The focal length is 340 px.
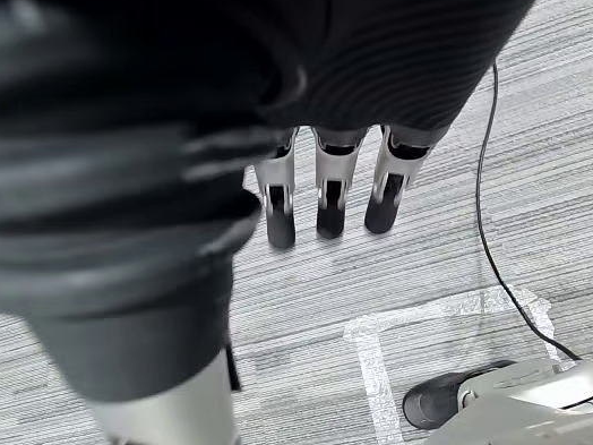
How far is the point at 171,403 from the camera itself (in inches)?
2.36

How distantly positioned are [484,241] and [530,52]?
34.9 cm

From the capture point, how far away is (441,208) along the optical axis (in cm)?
56.9

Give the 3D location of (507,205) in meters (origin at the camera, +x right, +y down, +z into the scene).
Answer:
(0.340, -0.027, 0.538)

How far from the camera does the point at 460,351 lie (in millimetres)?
504

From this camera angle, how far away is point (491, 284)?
0.52 meters

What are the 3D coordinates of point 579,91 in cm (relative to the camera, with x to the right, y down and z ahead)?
(46.6, -21.6, 55.0)

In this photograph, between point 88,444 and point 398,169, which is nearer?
point 398,169

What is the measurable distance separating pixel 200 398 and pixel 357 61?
0.219 ft

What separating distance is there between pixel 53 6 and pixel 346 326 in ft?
1.87

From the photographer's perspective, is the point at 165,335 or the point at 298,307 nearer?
the point at 165,335

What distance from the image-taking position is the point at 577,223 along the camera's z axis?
0.50m

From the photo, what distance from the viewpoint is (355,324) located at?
0.56 meters

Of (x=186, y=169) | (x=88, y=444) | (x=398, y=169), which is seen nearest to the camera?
(x=186, y=169)

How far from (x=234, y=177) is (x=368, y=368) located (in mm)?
555

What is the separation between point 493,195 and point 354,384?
38.5cm

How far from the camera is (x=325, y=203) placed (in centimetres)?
17.1

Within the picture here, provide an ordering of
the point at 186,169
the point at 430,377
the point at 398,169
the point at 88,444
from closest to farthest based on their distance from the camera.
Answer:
the point at 186,169 → the point at 398,169 → the point at 430,377 → the point at 88,444

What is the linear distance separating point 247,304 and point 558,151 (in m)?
0.59

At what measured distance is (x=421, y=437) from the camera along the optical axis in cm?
49.0

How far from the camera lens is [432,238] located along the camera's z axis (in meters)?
0.56

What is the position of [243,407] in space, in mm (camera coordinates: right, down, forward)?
(-94, 327, 589)

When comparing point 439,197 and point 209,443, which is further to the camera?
point 439,197
